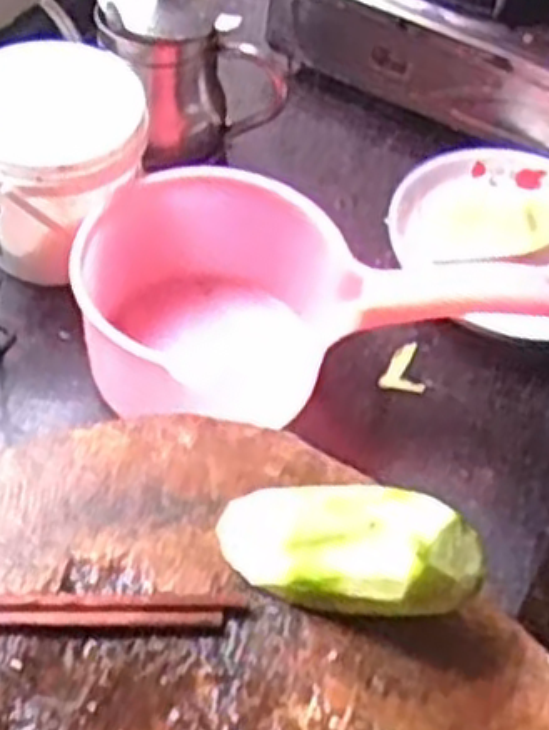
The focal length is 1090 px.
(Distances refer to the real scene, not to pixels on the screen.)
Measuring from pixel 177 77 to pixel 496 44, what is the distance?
0.795 feet

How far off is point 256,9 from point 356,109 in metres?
0.165

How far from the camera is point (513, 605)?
0.665 meters

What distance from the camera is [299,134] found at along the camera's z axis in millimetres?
883

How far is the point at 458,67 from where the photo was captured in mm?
816

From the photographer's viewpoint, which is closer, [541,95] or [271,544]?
[271,544]

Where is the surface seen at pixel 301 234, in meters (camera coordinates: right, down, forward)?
(0.018, -0.088, 0.726)

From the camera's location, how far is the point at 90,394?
2.329 ft

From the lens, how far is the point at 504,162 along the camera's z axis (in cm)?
82.5

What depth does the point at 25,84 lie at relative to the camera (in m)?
0.686

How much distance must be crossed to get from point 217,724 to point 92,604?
0.081 m

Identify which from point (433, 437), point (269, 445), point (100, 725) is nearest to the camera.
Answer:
point (100, 725)

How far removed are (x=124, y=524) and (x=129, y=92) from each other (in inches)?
11.45

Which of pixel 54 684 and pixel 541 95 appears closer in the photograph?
pixel 54 684

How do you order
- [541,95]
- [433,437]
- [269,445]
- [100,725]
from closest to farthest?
[100,725], [269,445], [433,437], [541,95]

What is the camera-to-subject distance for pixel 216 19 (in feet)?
2.463

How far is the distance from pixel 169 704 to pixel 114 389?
0.741 ft

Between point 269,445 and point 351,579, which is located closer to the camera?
point 351,579

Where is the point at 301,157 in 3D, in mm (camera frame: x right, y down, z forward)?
(22, -171, 888)

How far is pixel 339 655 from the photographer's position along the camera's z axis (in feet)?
1.771

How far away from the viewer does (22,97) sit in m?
0.682

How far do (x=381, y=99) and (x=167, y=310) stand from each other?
0.858 feet

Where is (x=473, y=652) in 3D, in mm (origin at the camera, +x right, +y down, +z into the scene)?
(95, 136, 542)
